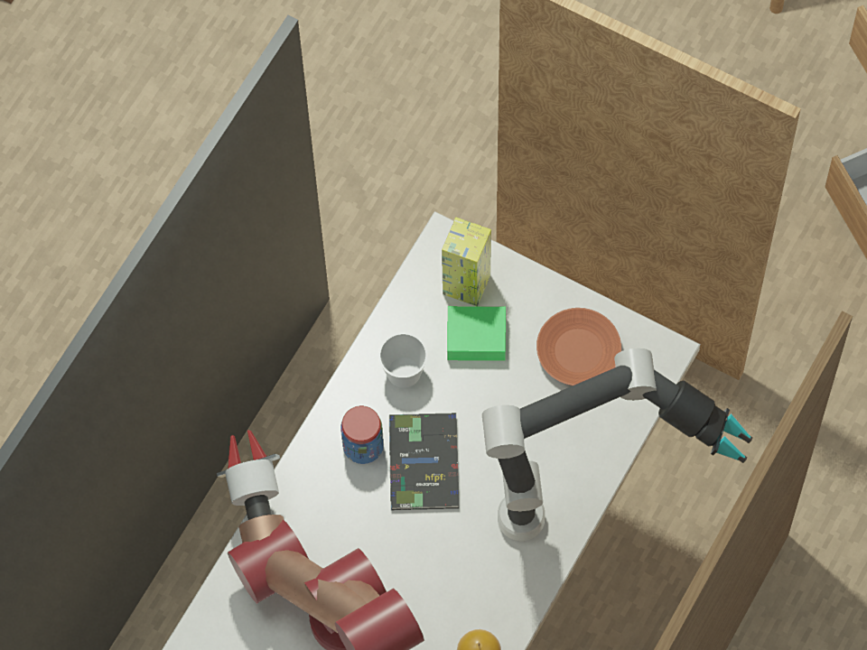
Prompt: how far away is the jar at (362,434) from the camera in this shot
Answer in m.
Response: 5.00

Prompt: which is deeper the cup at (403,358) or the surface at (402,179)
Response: surface at (402,179)

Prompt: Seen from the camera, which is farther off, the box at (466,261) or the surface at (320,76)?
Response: surface at (320,76)

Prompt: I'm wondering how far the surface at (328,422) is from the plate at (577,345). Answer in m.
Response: 0.46

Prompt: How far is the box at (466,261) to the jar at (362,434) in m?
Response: 0.35

